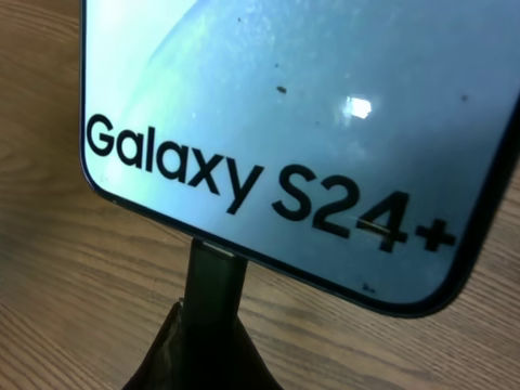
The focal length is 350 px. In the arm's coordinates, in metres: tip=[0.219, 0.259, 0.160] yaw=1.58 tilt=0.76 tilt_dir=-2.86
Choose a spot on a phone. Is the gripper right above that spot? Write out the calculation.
Phone: pixel (307, 126)
Spot straight below the gripper: (270, 310)
Error right in the picture ~ 0.027 m
Error up in the picture ~ 0.031 m
Picture right, in the arm's axes = (cos(yaw), sin(yaw)) = (cos(1.58), sin(1.58)) = (-0.009, 1.000)
Picture up, in the arm's axes = (-sin(yaw), cos(yaw)) = (-1.000, -0.009)
Move = error right * picture right + error up * picture up = 0.027 * (-0.009, 1.000) + 0.031 * (-1.000, -0.009) = (-0.031, 0.027) m
Goal = tip + move = (0.219, 0.259) + (-0.031, 0.027) = (0.188, 0.286) m
Distance to move = sqrt((-0.031)**2 + 0.027**2) = 0.041 m
Lined up (within 0.02 m)? 0.041 >= 0.02, so no
